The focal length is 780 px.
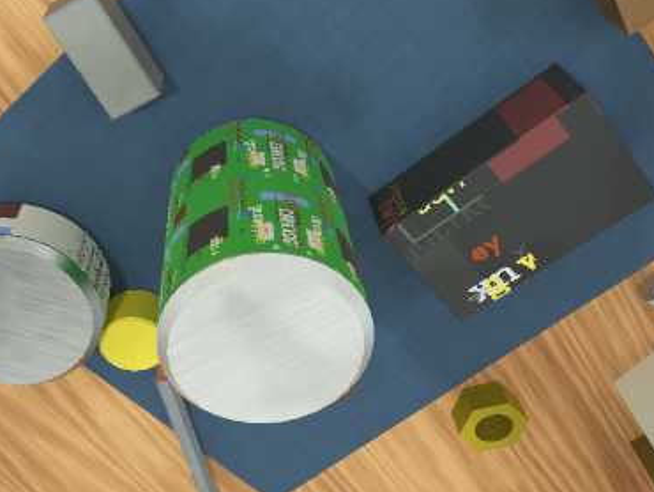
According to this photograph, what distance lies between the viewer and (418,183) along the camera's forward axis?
0.345 meters

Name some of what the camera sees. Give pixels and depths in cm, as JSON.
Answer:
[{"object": "pencil", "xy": [193, 457], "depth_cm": 43.2}, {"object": "nut", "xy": [495, 425], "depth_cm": 44.7}, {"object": "cylinder", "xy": [131, 330], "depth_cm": 36.2}, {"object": "can", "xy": [260, 278], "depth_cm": 24.7}, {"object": "block", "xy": [105, 48], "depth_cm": 28.6}, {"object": "box", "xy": [511, 193], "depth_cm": 33.3}]

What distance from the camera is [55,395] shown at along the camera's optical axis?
0.410 metres

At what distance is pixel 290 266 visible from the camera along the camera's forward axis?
0.814ft

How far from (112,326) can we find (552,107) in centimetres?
21.4

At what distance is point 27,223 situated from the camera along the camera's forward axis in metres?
0.328

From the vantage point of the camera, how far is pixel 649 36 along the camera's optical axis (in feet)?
1.111

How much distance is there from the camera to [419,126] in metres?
0.348

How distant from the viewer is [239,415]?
0.279m

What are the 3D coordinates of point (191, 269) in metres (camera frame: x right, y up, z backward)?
(-0.044, -0.008, -0.252)

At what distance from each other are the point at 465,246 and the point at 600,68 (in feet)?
0.311

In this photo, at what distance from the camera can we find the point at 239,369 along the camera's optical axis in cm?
26.7

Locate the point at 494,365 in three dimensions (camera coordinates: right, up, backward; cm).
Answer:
(8.7, -6.2, -43.3)
